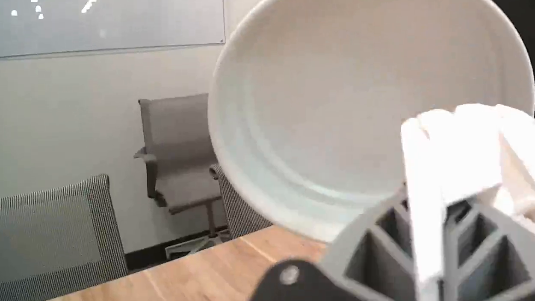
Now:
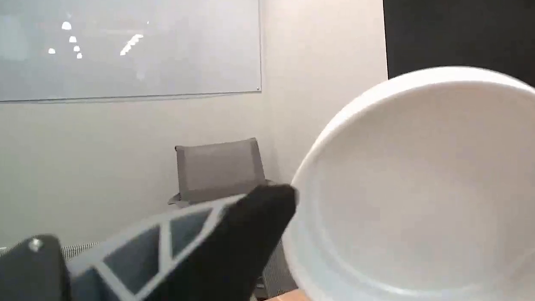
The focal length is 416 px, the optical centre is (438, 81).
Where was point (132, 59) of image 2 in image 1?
[93, 16]
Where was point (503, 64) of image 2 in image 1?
hidden
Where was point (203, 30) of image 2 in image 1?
out of view
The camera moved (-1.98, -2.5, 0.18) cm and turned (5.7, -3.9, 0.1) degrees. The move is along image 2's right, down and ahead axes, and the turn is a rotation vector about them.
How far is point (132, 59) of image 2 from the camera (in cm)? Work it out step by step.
Match in image 1: (93, 16)
Lens distortion: too large to triangulate
Estimated depth ≈ 204.9 cm
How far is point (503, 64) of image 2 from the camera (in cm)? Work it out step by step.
Match in image 1: hidden, so can't triangulate
Estimated depth ≈ 102.3 cm
